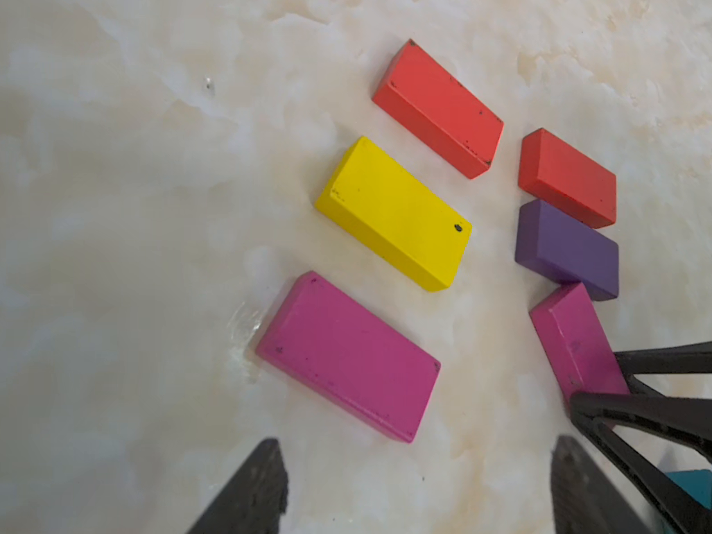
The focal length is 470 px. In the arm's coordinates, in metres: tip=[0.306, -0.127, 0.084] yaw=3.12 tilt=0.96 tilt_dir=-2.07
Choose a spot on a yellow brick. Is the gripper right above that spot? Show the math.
Yellow brick: at (392, 214)
Going straight down, the gripper lands at: (298, 434)
Gap right in the image ≈ 0.025 m
Gap up in the image ≈ 0.072 m
Image right, in the arm's axes = (cos(yaw), sin(yaw)) = (cos(3.12), sin(3.12)) = (-1.000, 0.022)
Image up, in the arm's axes = (-sin(yaw), cos(yaw)) = (-0.022, -1.000)
Move = gap right · image right + gap up · image up = 0.025 · (-1.000, 0.022) + 0.072 · (-0.022, -1.000) = (-0.027, -0.071) m
Goal = tip + move = (0.306, -0.127) + (-0.027, -0.071) = (0.279, -0.198) m
Distance to move = √((-0.027)² + (-0.071)²) = 0.076 m
Lined up (within 0.02 m)? 0.076 ≥ 0.02, so no
